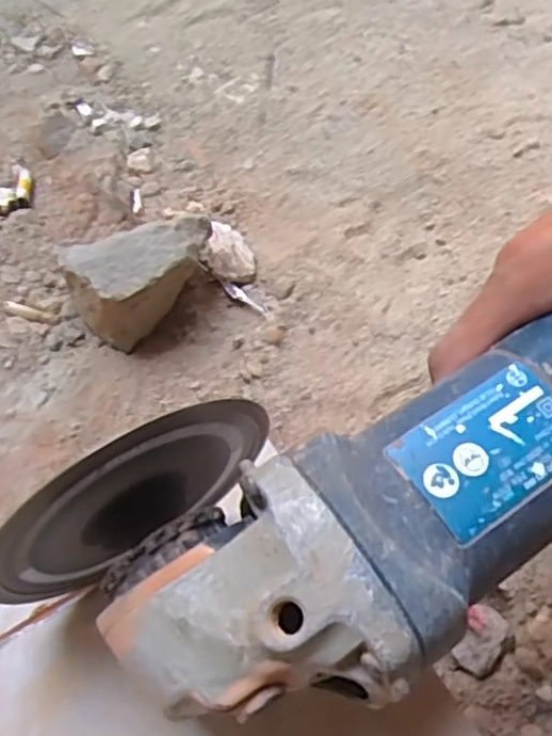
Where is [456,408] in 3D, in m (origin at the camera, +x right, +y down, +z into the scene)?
(0.056, 0.012, 0.218)

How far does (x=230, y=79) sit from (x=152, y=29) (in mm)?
84

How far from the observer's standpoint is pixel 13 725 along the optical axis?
0.750ft

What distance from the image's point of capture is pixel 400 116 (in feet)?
1.76

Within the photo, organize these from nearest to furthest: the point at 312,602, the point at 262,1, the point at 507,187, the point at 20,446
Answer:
the point at 312,602 → the point at 20,446 → the point at 507,187 → the point at 262,1

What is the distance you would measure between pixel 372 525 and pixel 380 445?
3.2 cm

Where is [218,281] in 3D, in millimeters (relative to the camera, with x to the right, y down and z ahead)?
(-37, -56, 459)

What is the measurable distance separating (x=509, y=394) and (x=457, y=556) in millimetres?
55

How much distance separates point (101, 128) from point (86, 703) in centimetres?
41.6

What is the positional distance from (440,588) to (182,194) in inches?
14.95

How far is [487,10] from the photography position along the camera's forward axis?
58.3cm

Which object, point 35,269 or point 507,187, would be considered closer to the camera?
point 35,269

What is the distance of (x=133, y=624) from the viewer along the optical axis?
0.18 metres

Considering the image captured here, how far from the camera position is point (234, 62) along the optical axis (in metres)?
0.56

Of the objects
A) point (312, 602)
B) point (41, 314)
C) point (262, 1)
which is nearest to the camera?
point (312, 602)

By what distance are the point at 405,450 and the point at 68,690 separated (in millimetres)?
137

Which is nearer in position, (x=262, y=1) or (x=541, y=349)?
(x=541, y=349)

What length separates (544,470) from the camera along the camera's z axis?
0.21 m

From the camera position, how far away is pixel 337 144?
52.9 cm

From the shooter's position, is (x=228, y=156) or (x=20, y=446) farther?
(x=228, y=156)

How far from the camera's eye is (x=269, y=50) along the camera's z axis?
0.57m

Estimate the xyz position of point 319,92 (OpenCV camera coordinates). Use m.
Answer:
(0.034, -0.213, 0.551)

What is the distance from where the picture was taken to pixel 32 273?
0.45 meters
